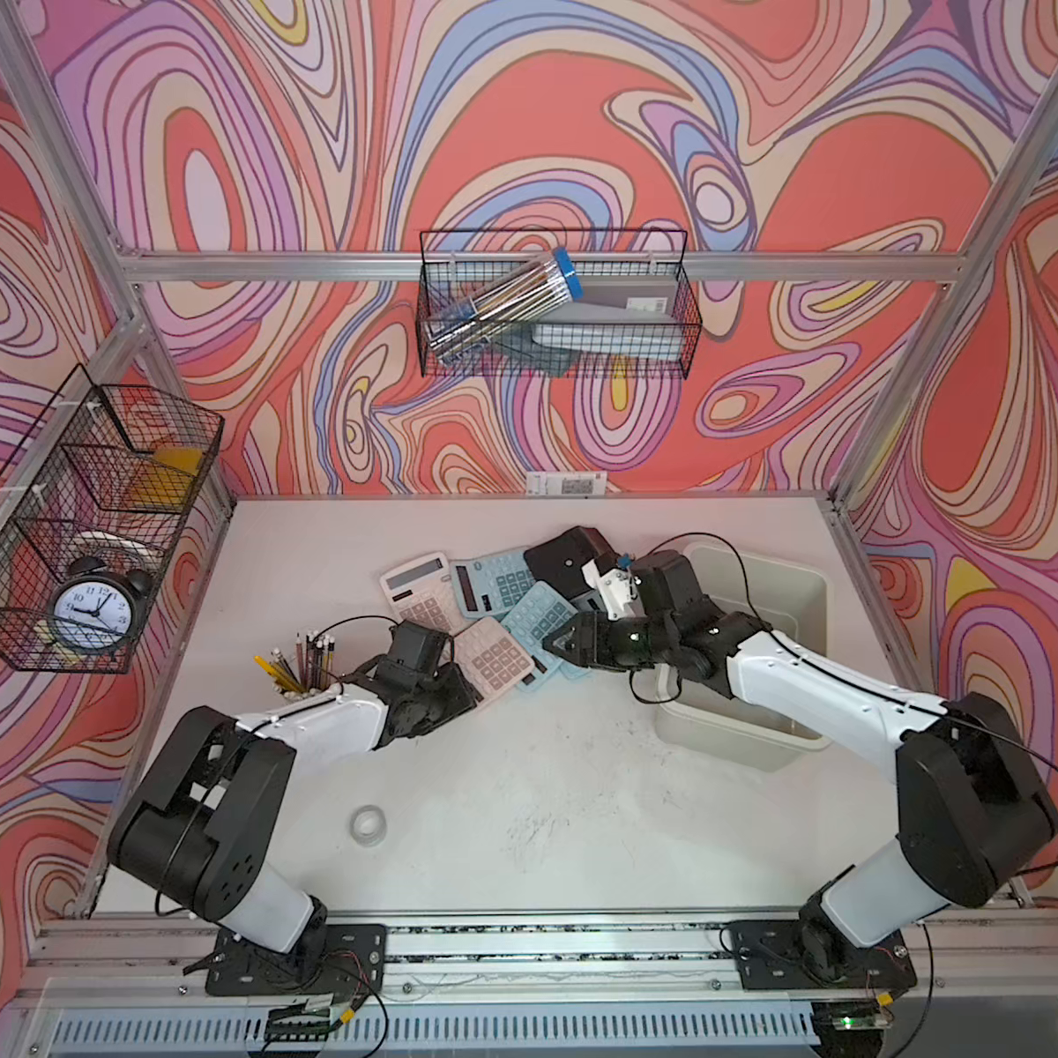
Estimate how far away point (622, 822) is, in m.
0.85
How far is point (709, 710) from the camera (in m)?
0.79
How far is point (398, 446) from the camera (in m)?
1.18
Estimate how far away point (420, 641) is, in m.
0.74
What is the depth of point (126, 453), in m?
0.91
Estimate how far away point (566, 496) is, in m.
1.26
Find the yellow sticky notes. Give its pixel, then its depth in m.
(165, 485), 0.804 m
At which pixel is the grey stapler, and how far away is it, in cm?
(596, 331), 89.5 cm
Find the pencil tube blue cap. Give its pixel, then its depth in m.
(550, 285), 0.791 m
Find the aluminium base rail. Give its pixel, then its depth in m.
(621, 987), 0.741 m
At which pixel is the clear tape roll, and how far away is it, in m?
(367, 826), 0.845 m
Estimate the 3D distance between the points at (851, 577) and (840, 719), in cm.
69.0
